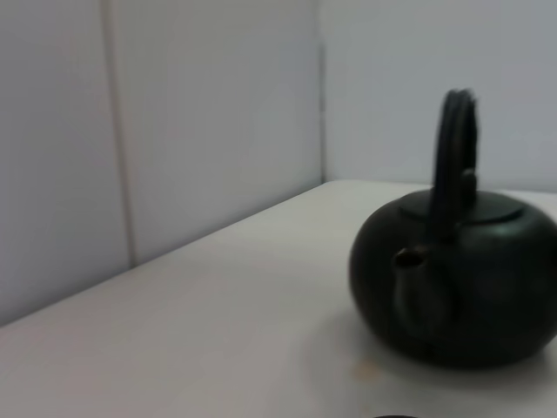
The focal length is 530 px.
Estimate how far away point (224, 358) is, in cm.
34.0
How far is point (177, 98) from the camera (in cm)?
53.9
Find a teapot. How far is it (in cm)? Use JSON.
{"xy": [461, 288], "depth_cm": 27.5}
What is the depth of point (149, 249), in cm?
53.0
